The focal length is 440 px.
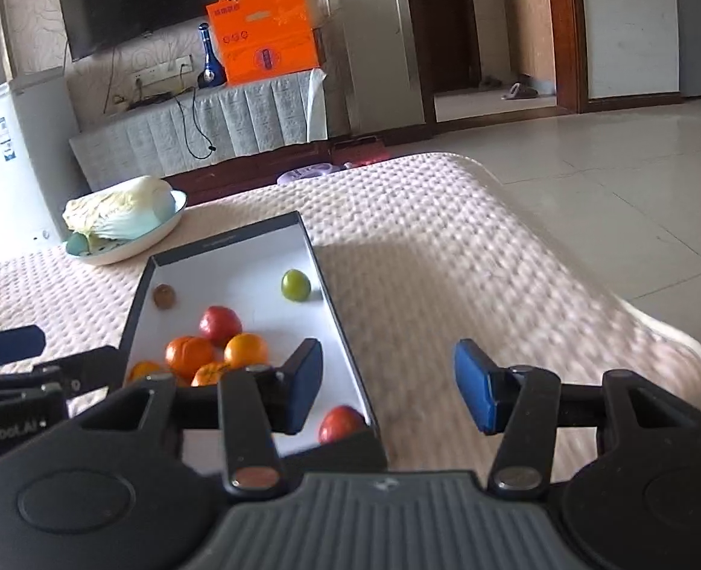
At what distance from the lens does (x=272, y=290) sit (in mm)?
423

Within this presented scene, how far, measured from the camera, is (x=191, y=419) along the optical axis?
87 mm

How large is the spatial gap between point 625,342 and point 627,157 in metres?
1.865

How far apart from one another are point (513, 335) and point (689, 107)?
3.074m

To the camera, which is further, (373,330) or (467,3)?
(467,3)

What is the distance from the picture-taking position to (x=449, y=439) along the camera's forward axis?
9.68 inches

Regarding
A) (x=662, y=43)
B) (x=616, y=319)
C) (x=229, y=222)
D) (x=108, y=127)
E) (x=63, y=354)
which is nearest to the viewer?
(x=616, y=319)

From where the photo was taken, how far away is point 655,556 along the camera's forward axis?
0.037m

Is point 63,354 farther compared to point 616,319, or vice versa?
point 63,354

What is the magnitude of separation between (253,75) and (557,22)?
1821 mm

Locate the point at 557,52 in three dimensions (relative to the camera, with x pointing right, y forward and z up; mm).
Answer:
(1251, 2255, 1406)

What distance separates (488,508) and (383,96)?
2309 millimetres

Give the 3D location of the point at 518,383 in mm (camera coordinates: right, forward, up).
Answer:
(37, 95, -23)

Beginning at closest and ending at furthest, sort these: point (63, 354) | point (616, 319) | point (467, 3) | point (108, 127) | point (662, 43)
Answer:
point (616, 319) → point (63, 354) → point (108, 127) → point (662, 43) → point (467, 3)

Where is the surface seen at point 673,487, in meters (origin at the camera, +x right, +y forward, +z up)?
(0.044, 0.046, -0.031)

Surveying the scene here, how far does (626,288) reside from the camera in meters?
1.009

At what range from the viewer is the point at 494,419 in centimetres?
9.6

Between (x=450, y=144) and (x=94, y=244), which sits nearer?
(x=94, y=244)

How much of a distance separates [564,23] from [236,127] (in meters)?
1.938

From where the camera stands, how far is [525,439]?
6.7cm

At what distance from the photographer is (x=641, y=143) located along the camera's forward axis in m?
1.798

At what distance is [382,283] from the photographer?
40.1 centimetres

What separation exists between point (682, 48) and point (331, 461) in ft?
10.910
